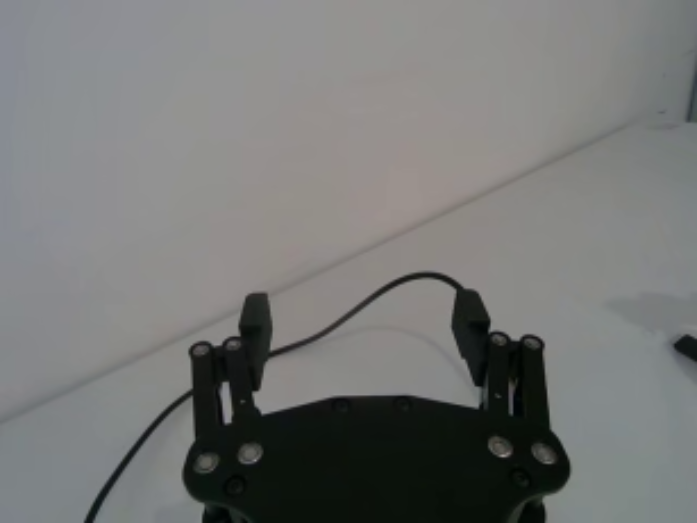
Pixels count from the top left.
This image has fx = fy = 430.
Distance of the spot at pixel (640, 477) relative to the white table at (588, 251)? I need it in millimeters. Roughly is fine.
240 mm
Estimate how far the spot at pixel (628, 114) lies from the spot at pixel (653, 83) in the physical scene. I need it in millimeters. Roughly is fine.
71 mm
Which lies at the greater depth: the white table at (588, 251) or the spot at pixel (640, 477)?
the white table at (588, 251)
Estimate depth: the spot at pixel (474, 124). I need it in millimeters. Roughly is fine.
526 mm
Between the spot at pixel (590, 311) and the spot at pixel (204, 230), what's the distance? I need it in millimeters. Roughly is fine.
338 mm
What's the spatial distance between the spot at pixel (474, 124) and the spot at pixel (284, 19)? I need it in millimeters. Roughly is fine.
266 mm
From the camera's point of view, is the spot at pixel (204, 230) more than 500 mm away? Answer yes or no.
no
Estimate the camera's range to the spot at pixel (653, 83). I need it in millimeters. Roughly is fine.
705 mm
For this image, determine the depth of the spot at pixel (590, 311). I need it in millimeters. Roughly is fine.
342 mm
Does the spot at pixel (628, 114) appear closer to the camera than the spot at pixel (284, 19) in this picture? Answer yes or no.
no
